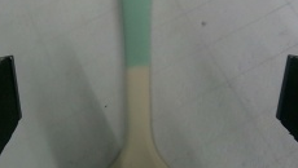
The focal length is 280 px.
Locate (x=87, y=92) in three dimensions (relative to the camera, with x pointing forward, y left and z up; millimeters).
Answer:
(131, 29, -4)

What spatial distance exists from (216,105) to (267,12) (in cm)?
5.3

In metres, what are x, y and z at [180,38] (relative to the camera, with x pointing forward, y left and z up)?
(0.137, -0.015, 0.022)

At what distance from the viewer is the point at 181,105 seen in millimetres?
132

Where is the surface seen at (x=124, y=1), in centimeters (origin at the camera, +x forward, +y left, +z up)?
(13.8, 1.2, 4.1)

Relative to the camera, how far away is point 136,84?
0.13 metres

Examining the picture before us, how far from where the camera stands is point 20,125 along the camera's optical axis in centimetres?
12.7

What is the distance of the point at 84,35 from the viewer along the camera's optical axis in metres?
0.14

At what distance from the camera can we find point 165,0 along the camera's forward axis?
0.14m

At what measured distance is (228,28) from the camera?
0.14 metres

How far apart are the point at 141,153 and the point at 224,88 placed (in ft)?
0.16

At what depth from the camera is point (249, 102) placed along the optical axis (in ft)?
0.44

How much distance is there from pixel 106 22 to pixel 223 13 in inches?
2.26

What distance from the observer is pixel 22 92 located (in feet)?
0.43

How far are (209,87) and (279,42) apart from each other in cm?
4.0

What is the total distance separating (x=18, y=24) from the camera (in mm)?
135

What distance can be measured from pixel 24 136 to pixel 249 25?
11.9 cm

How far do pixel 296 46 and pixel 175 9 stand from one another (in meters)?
0.06
